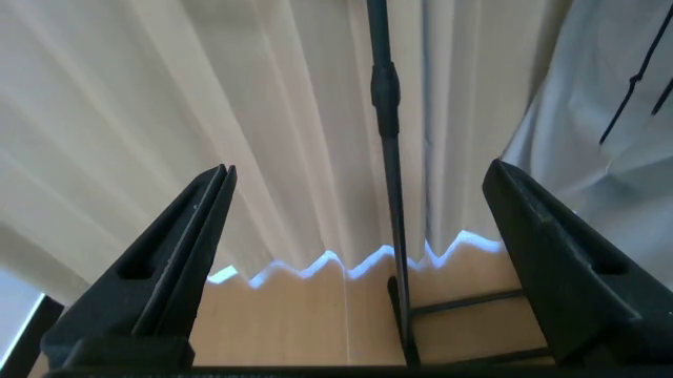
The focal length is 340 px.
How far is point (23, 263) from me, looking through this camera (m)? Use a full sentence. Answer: The distance from the camera to point (23, 263) is 1.019m.
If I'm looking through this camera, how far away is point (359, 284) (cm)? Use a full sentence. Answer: The distance from the camera to point (359, 284) is 105.6cm.
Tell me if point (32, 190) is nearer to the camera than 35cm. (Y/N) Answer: N.
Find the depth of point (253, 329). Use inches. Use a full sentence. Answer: Point (253, 329) sits 40.6in from the camera.
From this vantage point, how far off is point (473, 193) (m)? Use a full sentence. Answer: From the viewpoint of this photo, point (473, 193) is 0.914m away.
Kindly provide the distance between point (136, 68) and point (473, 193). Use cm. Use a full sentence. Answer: The estimated distance from point (473, 193) to point (136, 68) is 82.1cm.
